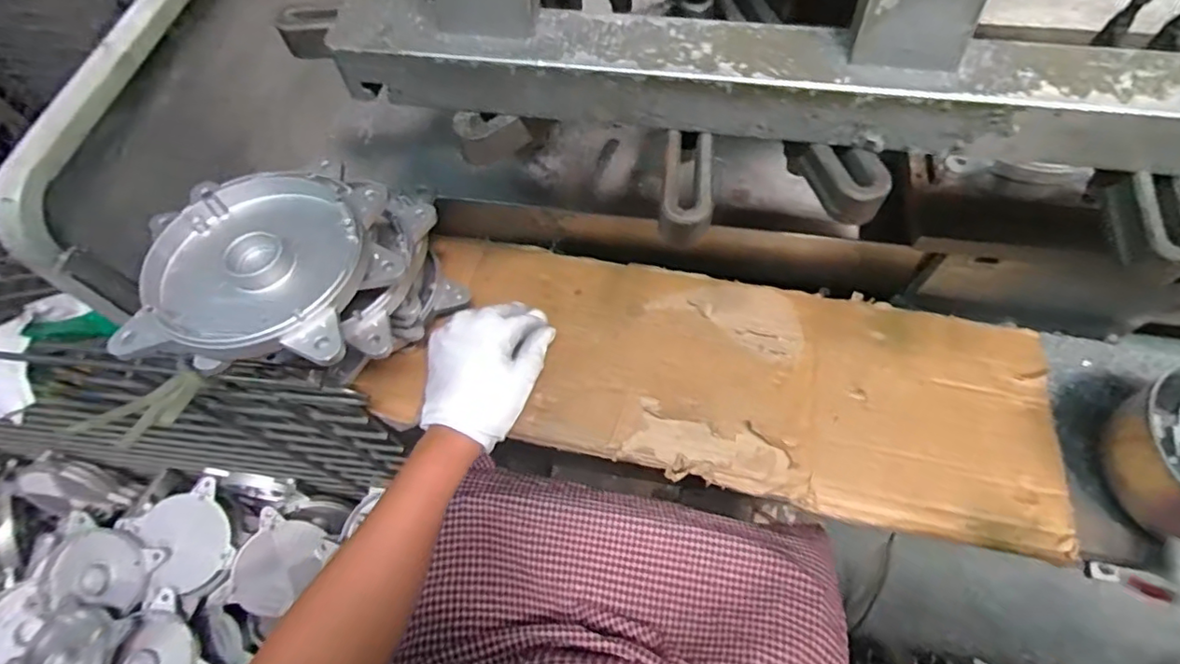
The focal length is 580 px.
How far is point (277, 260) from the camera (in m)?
0.382
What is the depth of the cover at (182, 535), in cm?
83.1
